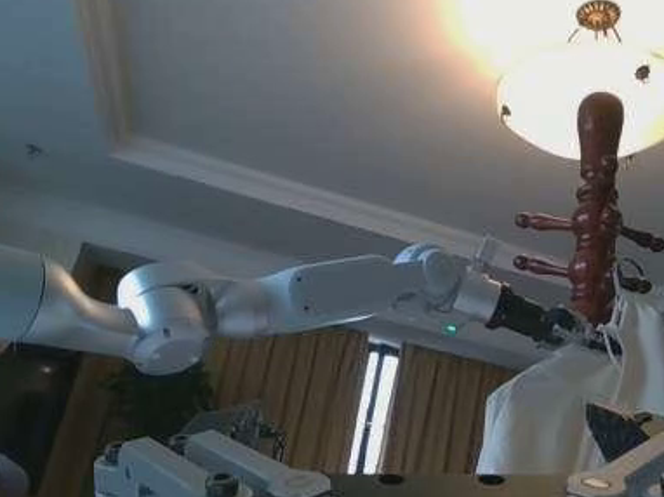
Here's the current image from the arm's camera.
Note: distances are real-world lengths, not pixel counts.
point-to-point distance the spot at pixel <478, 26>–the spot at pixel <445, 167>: 3.5 feet
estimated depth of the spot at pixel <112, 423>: 15.6 feet
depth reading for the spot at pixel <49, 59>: 10.0 feet
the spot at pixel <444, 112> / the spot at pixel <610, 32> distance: 2.8 feet
